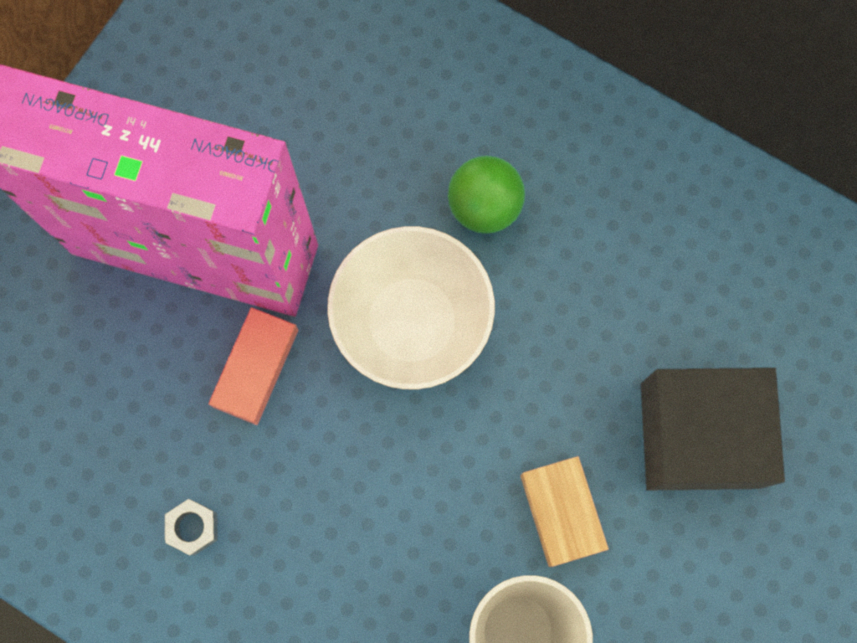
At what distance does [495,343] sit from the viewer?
820 millimetres

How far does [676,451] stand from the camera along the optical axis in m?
0.744

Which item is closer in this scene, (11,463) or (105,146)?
(105,146)

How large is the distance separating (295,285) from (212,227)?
0.521 feet

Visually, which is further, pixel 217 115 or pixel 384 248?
pixel 217 115

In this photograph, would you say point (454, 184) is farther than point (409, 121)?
No

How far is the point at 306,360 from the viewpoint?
2.679ft

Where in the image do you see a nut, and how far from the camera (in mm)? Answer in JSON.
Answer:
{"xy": [175, 522], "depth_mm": 777}

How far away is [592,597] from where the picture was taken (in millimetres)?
782

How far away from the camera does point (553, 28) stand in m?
1.276

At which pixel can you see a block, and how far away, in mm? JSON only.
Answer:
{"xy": [254, 366], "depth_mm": 797}

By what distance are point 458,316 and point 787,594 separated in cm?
29.5

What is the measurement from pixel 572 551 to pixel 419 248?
0.232 m

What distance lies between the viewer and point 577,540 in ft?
2.521

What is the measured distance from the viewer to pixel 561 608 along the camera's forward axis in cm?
72.5

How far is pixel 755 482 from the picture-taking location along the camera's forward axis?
740mm

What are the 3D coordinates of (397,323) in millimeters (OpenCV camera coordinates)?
(-22, 1, 818)

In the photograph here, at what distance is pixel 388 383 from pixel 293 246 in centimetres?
11.1

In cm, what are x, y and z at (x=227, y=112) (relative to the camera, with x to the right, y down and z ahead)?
(-15.0, -15.6, 85.7)
